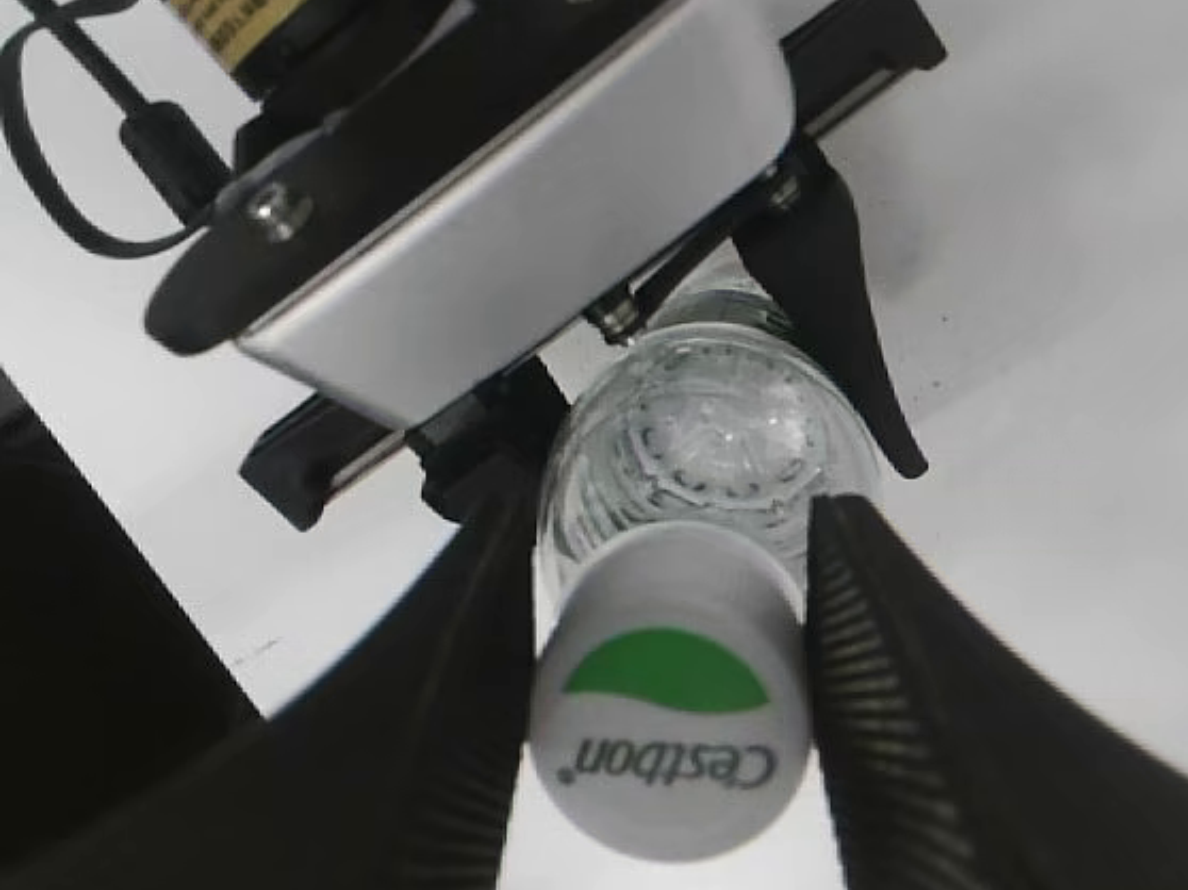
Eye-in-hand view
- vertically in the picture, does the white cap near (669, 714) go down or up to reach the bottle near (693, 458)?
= up
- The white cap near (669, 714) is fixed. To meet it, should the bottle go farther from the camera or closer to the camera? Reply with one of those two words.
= closer
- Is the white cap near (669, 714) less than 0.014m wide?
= no
